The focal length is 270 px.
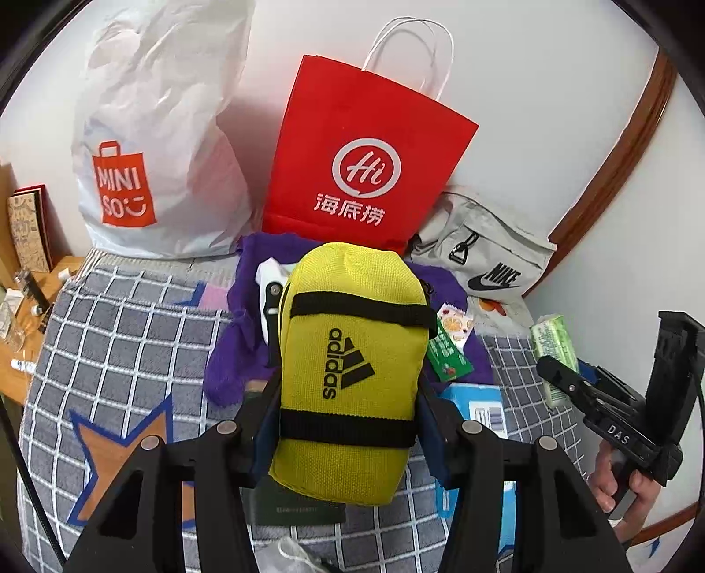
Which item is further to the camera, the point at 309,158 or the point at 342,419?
the point at 309,158

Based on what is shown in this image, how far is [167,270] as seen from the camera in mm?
292

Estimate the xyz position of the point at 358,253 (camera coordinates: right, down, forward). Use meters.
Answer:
(0.004, -0.022, 0.112)

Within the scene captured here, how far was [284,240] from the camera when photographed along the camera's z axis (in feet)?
1.15

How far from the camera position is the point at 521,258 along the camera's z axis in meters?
0.45

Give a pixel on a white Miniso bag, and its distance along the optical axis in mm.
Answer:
[154,146], 161 mm

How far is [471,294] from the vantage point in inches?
19.29

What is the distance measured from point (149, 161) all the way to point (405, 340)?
25.6 centimetres

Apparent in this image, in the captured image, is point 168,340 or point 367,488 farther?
point 168,340

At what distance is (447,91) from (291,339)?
0.45m

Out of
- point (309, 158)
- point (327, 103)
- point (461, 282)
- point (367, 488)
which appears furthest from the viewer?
point (461, 282)

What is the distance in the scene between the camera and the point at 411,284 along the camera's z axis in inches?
4.28

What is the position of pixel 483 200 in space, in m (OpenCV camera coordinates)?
(0.217, -0.171, 0.374)

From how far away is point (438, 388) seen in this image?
0.30 m

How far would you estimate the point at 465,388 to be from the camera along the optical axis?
28.1cm

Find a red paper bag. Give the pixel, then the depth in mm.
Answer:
[366,172], 307 mm

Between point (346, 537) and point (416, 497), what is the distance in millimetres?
91

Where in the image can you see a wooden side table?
(64, 265)

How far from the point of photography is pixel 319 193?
1.081 feet

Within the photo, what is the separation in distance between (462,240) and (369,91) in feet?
0.94
